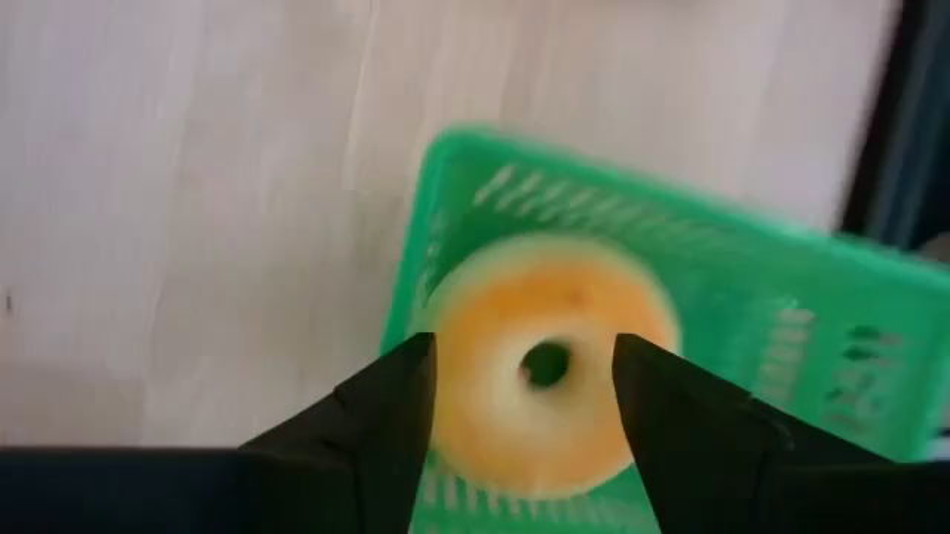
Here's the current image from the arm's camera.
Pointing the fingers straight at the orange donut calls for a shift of 1 millimetre to the left and 32 millimetres down.
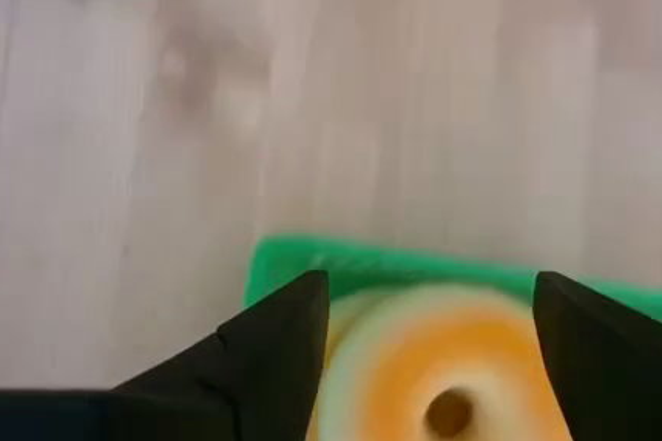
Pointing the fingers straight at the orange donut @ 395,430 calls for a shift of 7 millimetres to the left and 59 millimetres down.
